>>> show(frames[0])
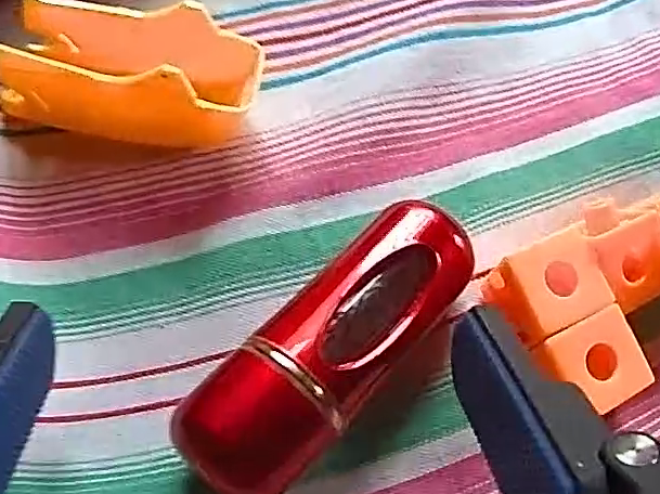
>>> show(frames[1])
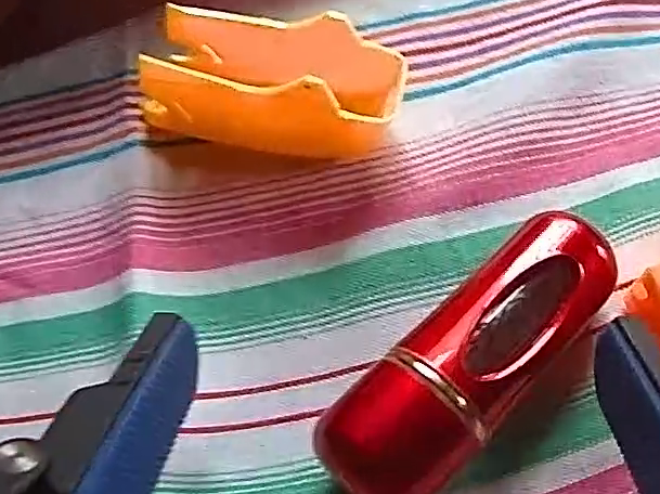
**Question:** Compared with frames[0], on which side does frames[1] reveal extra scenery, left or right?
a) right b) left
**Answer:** b) left

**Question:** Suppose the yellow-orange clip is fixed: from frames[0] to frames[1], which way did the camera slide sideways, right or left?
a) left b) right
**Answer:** a) left

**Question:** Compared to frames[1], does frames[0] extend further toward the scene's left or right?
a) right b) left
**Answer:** a) right

